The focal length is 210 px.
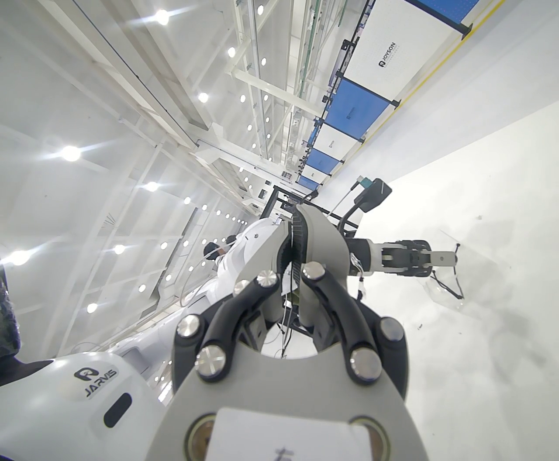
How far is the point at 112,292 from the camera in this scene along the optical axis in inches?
160.65

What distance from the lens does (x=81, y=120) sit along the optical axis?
2.387m

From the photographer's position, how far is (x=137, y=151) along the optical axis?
3.250 m

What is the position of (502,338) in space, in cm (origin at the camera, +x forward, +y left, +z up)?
(22.9, -26.0, -13.9)

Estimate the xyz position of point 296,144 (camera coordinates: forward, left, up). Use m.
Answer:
(5.377, -0.383, 1.972)

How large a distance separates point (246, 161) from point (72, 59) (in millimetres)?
2782

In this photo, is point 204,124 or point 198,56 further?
point 204,124

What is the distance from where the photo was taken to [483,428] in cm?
19.7

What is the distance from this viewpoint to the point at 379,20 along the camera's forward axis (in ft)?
7.811

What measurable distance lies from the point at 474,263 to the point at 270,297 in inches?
14.85

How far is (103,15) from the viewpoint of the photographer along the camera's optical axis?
1.941 metres

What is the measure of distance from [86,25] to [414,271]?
129.05 inches

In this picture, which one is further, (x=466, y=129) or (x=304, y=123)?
(x=304, y=123)

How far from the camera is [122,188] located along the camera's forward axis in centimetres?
334.1

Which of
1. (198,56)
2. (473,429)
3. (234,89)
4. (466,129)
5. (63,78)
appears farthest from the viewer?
(234,89)

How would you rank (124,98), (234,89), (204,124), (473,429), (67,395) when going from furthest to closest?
(234,89)
(204,124)
(124,98)
(67,395)
(473,429)

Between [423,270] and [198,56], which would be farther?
[198,56]

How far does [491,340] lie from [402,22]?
345.3 centimetres

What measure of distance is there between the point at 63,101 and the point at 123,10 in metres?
1.192

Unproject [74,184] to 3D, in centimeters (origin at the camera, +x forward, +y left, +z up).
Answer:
(263.4, 280.3, 49.3)

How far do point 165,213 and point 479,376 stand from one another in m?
5.146

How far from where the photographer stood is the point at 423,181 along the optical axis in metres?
0.549

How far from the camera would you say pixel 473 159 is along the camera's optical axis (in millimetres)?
402
